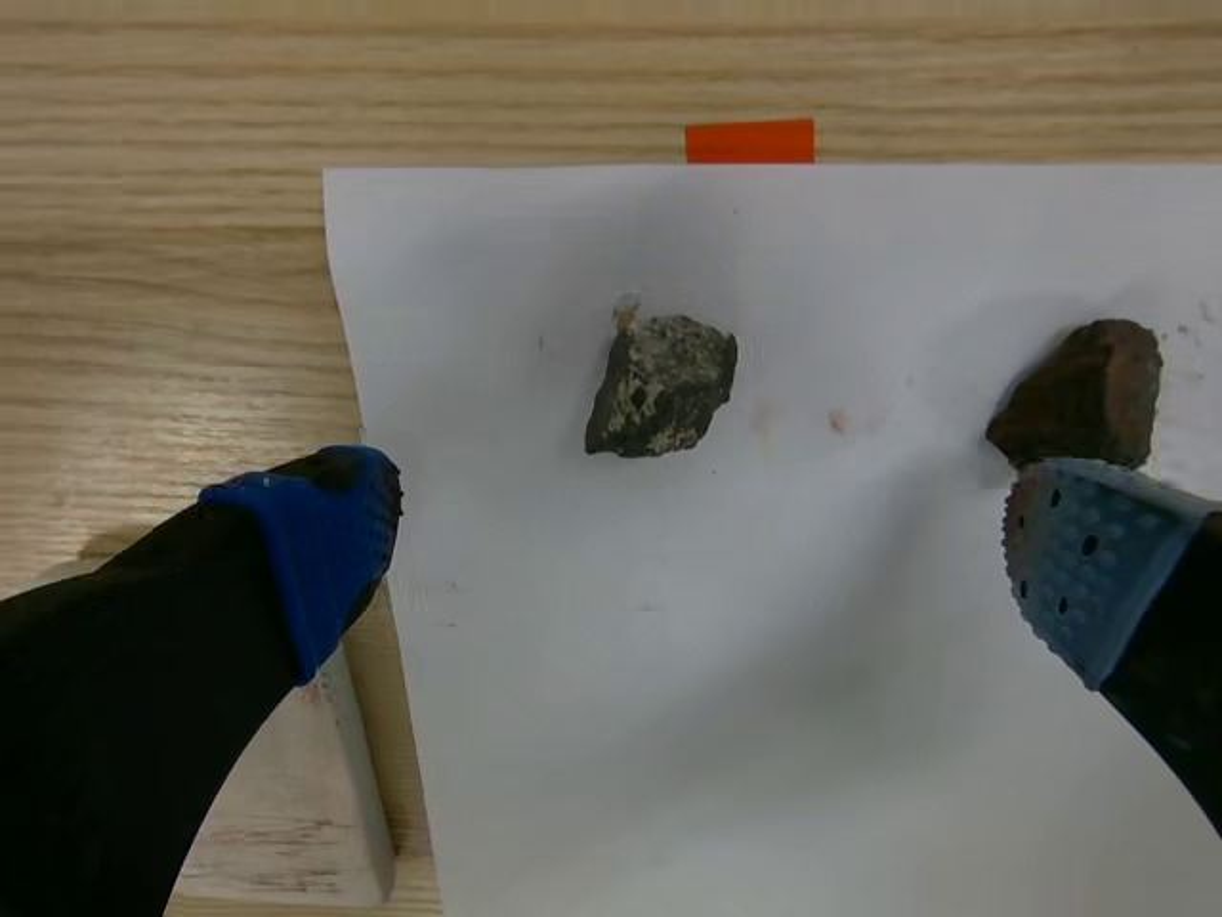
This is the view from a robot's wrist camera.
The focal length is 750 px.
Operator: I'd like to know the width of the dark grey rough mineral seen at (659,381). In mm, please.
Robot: 21 mm
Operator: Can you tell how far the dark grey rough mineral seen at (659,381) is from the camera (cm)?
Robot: 11.6 cm
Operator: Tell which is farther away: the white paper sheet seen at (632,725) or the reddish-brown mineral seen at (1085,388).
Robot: the white paper sheet
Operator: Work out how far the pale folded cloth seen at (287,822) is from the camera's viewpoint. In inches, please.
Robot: 7.1 in
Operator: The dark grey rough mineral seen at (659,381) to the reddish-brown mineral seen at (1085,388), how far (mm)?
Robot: 68 mm
